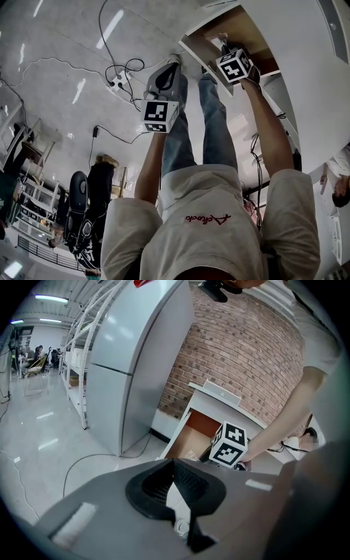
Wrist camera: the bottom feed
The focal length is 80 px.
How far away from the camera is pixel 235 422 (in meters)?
0.304

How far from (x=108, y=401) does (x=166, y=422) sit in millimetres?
672

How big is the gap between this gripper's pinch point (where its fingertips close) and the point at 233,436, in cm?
12.8

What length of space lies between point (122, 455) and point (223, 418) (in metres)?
0.843

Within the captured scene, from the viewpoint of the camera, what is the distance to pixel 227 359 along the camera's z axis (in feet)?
2.067

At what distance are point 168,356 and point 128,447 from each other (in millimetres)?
907

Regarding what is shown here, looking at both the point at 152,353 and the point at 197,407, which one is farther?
the point at 152,353

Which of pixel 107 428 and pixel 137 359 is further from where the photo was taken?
pixel 107 428

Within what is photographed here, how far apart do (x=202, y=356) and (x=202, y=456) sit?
0.902m

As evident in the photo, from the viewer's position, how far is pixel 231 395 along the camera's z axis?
16.84 inches

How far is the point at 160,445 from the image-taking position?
990 millimetres

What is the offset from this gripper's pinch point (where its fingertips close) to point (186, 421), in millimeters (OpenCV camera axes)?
(48, -44, 246)

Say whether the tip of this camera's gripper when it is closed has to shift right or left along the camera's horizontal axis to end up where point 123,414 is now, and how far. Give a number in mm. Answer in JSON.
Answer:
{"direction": "left", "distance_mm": 317}

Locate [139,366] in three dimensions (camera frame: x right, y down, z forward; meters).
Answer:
(-0.187, -0.284, 0.386)

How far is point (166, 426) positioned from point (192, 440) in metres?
0.625

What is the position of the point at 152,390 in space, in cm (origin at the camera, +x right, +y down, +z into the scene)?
(-17.8, -23.5, 65.9)

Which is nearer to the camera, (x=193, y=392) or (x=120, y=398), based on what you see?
(x=120, y=398)

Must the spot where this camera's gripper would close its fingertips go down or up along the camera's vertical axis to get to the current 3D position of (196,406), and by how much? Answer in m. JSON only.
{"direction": "up", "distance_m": 0.108}

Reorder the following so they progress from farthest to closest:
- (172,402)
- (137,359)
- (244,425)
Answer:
(172,402)
(137,359)
(244,425)

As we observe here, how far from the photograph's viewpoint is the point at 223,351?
0.615 meters

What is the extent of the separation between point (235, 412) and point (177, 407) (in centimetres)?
68.7

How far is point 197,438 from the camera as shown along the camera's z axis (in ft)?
1.412

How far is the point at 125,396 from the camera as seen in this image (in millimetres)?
405

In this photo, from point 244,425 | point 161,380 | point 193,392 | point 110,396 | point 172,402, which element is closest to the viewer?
point 244,425

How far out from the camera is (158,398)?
2.854ft

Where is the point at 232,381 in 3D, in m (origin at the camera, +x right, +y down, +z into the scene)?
(0.590, -0.374, 0.681)

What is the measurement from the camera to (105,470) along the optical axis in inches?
18.96
